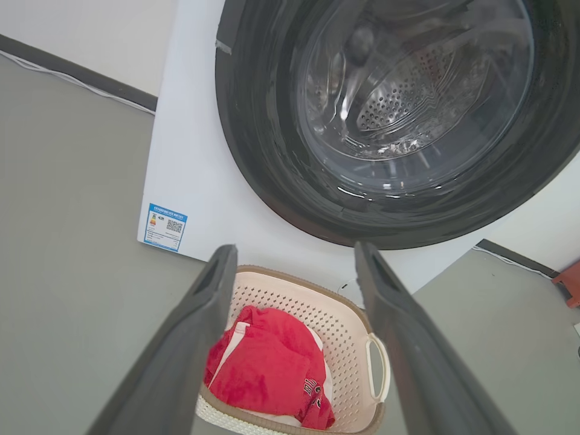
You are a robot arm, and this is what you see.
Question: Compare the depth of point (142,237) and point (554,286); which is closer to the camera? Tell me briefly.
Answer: For point (142,237) versus point (554,286), closer to the camera is point (142,237).

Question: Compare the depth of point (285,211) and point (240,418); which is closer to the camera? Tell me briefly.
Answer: For point (285,211) versus point (240,418), closer to the camera is point (240,418).

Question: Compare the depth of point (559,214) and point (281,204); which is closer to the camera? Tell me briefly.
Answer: For point (559,214) versus point (281,204), closer to the camera is point (281,204).

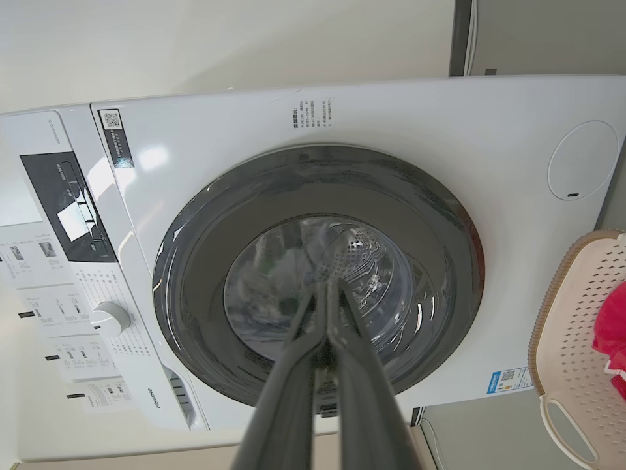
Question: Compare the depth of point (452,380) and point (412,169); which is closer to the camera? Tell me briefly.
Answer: For point (452,380) versus point (412,169), closer to the camera is point (412,169).

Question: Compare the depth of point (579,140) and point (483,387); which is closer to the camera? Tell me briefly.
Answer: For point (579,140) versus point (483,387), closer to the camera is point (579,140).

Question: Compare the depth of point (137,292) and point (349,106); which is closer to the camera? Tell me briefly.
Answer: For point (137,292) versus point (349,106), closer to the camera is point (349,106).

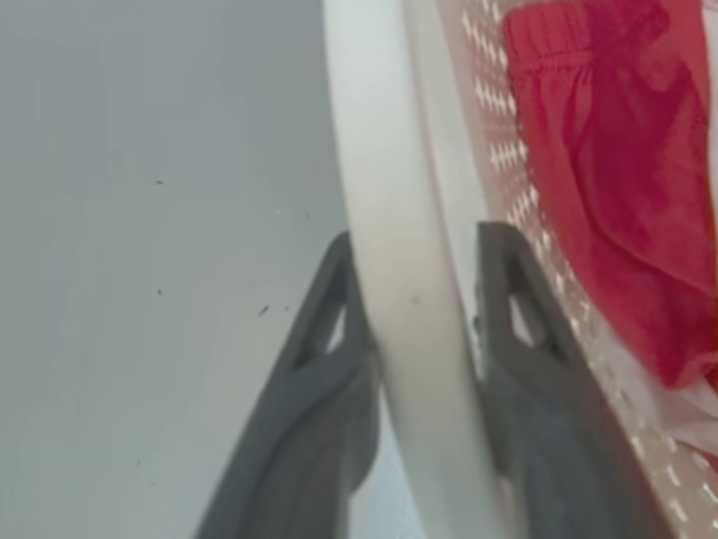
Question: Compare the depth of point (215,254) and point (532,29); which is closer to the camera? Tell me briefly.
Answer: For point (215,254) versus point (532,29), closer to the camera is point (532,29).

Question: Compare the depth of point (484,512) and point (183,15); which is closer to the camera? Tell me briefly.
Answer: For point (484,512) versus point (183,15), closer to the camera is point (484,512).

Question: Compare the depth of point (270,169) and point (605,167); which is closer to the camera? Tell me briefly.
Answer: For point (270,169) versus point (605,167), closer to the camera is point (605,167).

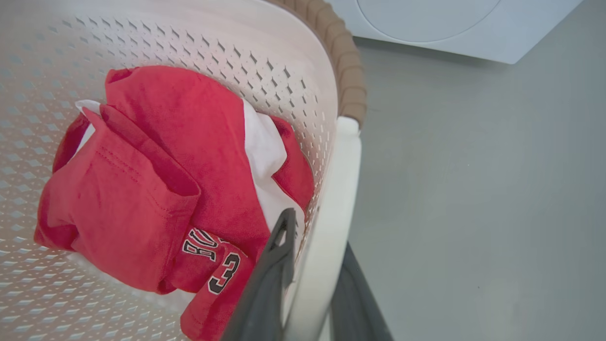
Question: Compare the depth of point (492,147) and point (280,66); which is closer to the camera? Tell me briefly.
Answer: For point (492,147) versus point (280,66), closer to the camera is point (280,66).

